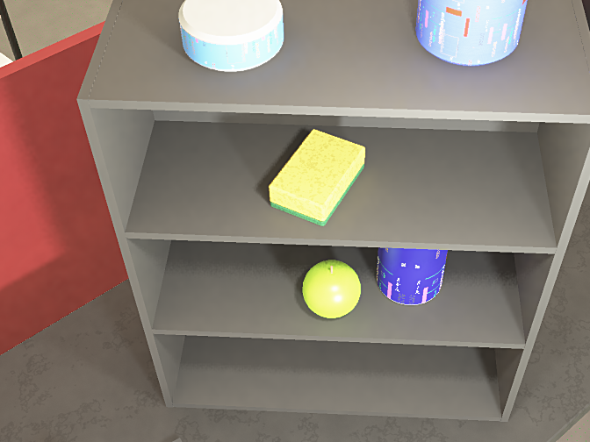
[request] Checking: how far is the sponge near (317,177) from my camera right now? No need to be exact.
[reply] about 80 cm
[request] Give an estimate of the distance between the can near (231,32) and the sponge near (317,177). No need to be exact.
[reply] about 18 cm
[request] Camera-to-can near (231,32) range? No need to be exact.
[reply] about 67 cm
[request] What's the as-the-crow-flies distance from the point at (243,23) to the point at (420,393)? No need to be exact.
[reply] about 56 cm
